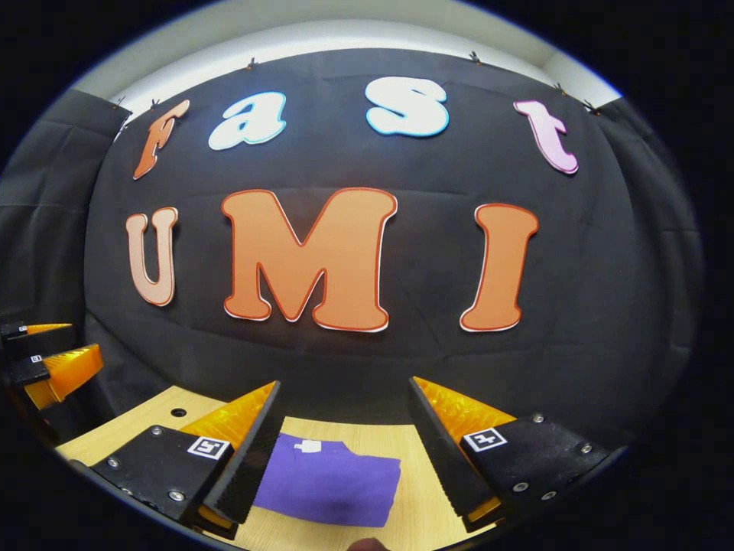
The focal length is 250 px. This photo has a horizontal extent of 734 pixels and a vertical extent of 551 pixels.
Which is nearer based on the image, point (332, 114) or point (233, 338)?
point (332, 114)

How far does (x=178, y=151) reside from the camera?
1.366 ft

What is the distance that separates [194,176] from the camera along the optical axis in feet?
1.375

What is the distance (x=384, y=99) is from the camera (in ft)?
1.253

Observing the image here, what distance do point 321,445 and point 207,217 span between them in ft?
2.172

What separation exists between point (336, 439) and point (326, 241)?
55.0cm

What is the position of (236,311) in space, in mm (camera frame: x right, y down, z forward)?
(-275, 85, 465)

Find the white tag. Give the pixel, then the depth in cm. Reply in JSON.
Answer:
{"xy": [307, 445], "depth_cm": 45.6}

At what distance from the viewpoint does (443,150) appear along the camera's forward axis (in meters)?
0.392

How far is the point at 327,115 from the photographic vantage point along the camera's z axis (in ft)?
1.283

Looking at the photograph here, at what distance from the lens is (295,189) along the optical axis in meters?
0.410

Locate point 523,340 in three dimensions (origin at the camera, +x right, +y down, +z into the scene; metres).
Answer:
(0.374, 0.167, 0.476)

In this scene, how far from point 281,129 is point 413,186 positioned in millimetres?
297

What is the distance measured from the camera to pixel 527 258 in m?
0.430

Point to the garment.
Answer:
(335, 482)

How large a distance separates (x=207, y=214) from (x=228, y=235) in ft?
0.263

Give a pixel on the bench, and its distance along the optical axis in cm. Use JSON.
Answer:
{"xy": [411, 459], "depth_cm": 42.1}

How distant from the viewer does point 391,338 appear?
47.0 cm
